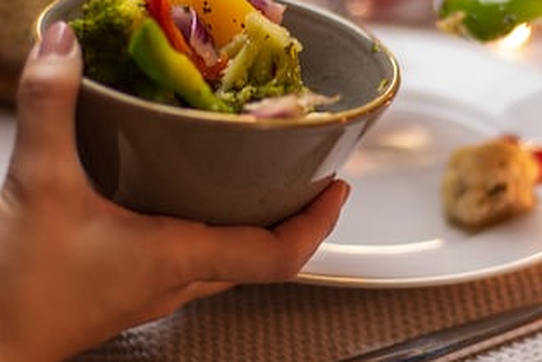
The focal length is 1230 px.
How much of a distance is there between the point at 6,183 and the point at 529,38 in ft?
1.96

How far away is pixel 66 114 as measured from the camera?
0.59 m

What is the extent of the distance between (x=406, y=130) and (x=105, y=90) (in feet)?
1.16

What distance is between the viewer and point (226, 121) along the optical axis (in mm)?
581

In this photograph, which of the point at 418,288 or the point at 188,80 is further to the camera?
the point at 418,288

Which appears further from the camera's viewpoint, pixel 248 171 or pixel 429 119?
pixel 429 119

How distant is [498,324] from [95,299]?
24 centimetres

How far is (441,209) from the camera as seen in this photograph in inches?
31.7

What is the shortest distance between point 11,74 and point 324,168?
0.43m

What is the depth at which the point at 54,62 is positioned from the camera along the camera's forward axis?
58cm

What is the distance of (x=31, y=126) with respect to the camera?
59 centimetres

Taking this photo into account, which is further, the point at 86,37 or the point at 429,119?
the point at 429,119

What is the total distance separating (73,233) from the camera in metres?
0.62

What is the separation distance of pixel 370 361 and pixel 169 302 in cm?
12

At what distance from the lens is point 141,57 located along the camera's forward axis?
606 mm

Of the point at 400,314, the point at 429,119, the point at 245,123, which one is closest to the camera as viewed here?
the point at 245,123

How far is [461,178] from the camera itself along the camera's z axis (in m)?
0.78

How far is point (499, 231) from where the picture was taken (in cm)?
77

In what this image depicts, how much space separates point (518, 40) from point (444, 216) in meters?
0.24

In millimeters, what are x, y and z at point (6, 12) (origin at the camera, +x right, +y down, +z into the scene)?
(-208, -132, 972)

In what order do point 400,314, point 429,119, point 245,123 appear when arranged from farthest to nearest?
1. point 429,119
2. point 400,314
3. point 245,123

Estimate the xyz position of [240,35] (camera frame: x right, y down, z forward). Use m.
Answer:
(-0.02, -0.08, 0.65)

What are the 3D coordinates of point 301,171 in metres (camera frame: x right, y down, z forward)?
(0.02, 0.00, 0.63)
